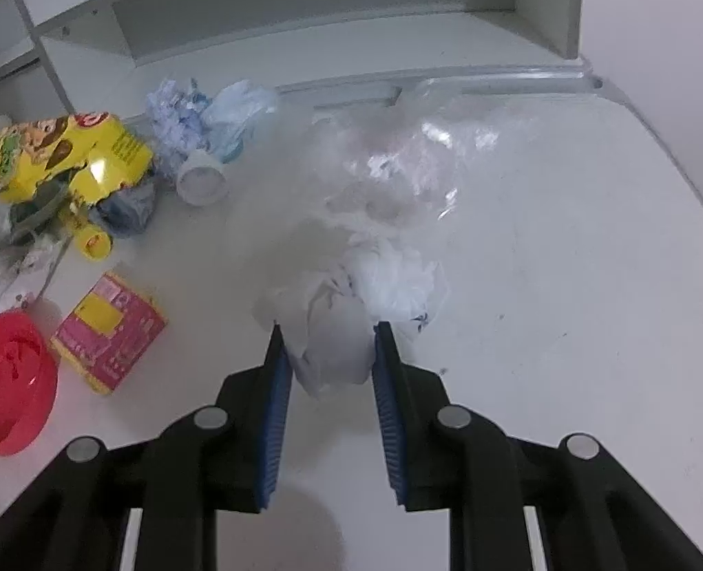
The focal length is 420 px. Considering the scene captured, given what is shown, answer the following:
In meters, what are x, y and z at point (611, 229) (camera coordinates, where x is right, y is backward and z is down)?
(0.131, -0.183, -0.025)

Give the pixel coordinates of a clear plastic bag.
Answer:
(418, 150)

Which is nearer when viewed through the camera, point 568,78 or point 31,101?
point 568,78

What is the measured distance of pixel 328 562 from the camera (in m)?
0.120

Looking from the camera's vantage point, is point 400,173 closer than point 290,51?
Yes

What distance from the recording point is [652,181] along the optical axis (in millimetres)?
196

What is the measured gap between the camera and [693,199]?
0.600 ft

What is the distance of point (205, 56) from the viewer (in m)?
0.408

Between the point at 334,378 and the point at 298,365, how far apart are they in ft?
0.035

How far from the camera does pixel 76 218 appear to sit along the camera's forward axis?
228mm

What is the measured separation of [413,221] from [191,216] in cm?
12.9

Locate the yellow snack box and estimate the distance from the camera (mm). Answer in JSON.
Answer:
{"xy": [61, 157], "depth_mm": 204}

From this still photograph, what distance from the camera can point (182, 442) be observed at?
0.069 m

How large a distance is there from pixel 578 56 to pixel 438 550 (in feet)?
1.213

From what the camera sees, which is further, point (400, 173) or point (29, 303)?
point (29, 303)

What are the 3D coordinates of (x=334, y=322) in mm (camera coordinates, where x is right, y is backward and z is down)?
(-5, -115, 10)

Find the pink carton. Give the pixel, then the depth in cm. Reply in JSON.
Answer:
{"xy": [109, 334], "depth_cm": 16.9}

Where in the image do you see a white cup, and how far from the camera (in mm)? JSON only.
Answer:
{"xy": [203, 182], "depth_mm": 227}

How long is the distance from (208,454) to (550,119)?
26.9 cm

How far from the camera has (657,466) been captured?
11.6cm

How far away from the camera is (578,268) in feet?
0.570
